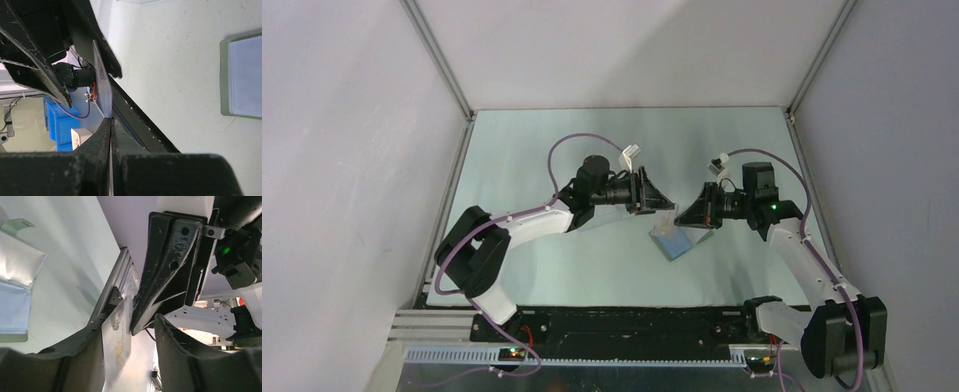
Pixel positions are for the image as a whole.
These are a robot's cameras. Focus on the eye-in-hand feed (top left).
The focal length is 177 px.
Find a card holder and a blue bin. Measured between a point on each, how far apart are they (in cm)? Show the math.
Card holder: pixel (256, 77), depth ~ 21.0 cm
Blue bin: pixel (57, 122), depth ~ 77.7 cm
Difference in the image plane ~ 43.3 cm
Depth difference = 77.7 - 21.0 = 56.7 cm
Straight-line distance = sqrt(difference in the image plane**2 + depth difference**2) = sqrt(43.3**2 + 56.7**2) = 71.3 cm
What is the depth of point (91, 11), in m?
0.142
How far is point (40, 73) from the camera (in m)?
0.130
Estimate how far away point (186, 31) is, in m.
0.285
